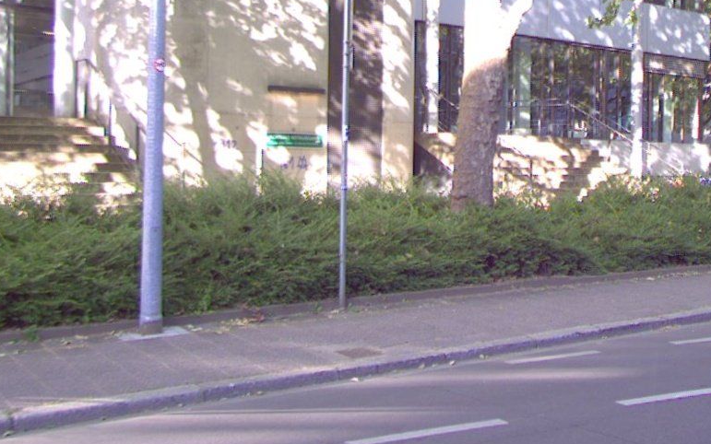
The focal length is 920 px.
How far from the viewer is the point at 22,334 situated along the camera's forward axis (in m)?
7.93

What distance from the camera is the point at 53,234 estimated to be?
8799 mm

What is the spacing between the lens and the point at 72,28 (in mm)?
16888

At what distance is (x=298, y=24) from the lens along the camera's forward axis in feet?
59.6

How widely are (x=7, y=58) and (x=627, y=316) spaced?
15.5 m

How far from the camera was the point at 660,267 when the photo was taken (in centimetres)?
1234

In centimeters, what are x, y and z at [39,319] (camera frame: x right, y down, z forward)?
(-262, 77, 816)

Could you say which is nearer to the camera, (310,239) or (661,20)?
(310,239)

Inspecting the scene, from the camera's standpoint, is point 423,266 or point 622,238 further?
point 622,238

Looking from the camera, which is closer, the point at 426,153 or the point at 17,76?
the point at 426,153

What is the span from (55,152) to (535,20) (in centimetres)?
1713

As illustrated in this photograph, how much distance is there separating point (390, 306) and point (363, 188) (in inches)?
110

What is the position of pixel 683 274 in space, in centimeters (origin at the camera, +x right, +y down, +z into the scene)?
(453, 70, 1224)

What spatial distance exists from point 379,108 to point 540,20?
36.2 ft

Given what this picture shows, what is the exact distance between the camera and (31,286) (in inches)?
321

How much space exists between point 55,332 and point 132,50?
32.2 ft

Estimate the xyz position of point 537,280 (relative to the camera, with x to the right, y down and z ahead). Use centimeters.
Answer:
(222, 69, 1103)

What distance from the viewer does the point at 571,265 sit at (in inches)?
456

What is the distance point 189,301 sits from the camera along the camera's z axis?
887 centimetres

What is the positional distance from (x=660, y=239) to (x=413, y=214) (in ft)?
12.9

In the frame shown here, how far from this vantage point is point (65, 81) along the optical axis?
16880mm

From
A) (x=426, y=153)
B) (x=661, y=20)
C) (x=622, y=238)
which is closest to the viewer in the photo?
(x=622, y=238)

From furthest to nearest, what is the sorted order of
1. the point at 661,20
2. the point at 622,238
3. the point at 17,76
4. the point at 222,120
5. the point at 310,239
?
1. the point at 661,20
2. the point at 17,76
3. the point at 222,120
4. the point at 622,238
5. the point at 310,239
